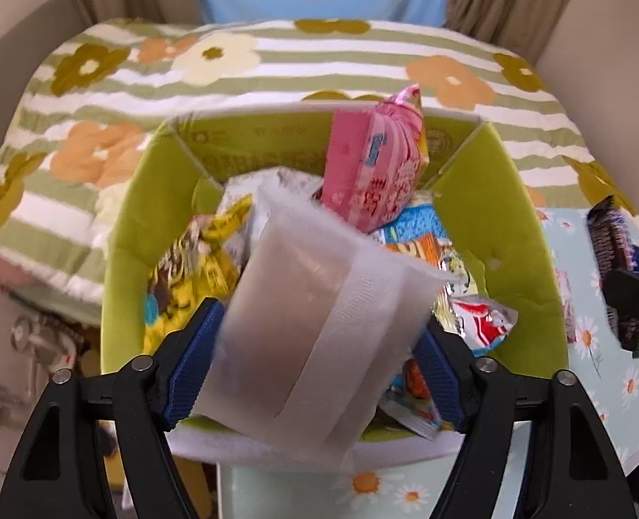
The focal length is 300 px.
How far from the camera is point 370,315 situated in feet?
0.324

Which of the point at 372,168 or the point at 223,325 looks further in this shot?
the point at 372,168

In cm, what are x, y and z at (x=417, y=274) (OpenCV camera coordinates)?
(3.3, 0.5, 9.8)

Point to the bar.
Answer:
(611, 239)

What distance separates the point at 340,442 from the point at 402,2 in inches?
57.24

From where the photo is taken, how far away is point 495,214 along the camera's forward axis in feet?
0.778

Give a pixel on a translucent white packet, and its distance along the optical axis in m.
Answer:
(316, 333), 0.099 m

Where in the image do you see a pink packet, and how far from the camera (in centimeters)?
(375, 166), 19.5 centimeters

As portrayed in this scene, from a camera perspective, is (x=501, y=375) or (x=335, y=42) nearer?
(x=501, y=375)

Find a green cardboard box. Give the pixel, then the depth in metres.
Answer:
[503,230], 0.230 metres

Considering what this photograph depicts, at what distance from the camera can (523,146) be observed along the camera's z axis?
2.257 ft

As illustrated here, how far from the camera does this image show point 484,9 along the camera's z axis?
2.715ft

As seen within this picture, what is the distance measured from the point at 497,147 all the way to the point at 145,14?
1427 mm

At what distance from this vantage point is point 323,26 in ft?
2.734

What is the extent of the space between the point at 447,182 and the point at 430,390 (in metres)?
0.263

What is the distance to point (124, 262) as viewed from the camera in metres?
0.189

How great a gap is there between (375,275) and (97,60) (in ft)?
3.975

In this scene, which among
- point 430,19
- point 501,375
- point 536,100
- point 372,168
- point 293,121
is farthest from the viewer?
point 430,19

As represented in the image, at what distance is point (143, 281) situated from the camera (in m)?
0.206

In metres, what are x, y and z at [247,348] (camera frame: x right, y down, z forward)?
(-0.025, 0.031, 0.101)

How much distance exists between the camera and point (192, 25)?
2.950 ft
